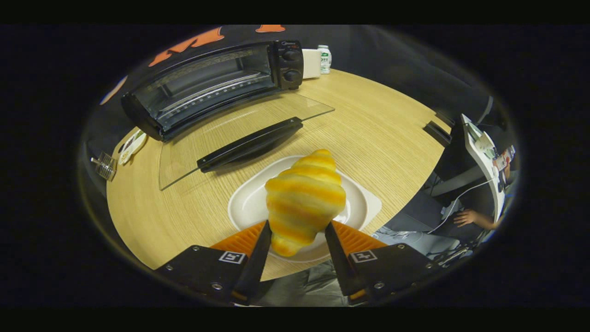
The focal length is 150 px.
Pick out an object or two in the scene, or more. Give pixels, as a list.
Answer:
- wooden worktop (383,138)
- white plate (364,207)
- oven (212,85)
- croissant (304,198)

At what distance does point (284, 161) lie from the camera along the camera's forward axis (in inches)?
8.33

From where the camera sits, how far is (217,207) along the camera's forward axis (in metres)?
0.201

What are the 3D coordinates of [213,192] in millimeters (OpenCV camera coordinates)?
(-135, 36, 211)

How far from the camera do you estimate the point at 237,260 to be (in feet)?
0.227

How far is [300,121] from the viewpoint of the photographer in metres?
0.209

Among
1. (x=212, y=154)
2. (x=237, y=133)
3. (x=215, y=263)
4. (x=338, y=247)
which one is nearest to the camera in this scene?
(x=215, y=263)

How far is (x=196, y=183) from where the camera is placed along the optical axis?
216mm

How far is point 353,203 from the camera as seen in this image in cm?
19.8

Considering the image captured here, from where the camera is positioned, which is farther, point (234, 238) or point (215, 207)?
point (215, 207)

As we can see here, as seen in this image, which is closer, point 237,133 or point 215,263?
point 215,263

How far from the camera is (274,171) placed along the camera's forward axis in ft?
0.698

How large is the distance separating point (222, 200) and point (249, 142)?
0.109 m

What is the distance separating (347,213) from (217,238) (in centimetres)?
19.2

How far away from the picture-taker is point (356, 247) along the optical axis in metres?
0.089

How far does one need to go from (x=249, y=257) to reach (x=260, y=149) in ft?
0.559

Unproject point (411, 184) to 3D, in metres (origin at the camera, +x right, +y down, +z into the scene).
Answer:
(0.199, 0.025, 0.210)

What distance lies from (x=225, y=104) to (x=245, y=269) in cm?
35.4
